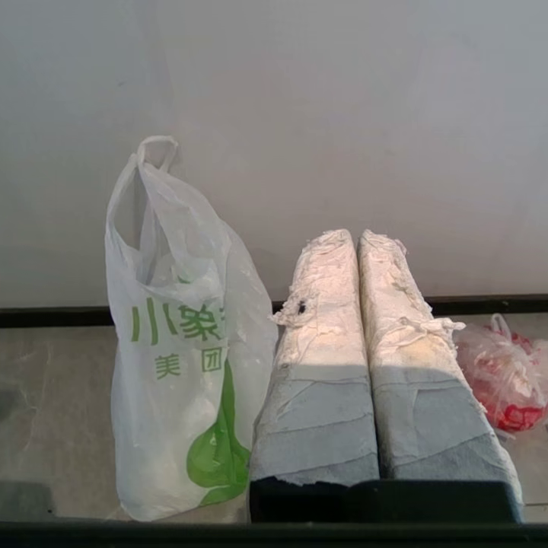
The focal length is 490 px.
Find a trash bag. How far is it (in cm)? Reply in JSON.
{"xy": [180, 335], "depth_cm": 65.6}
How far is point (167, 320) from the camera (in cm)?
64.9
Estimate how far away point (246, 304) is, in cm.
62.7
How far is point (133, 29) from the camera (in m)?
0.566
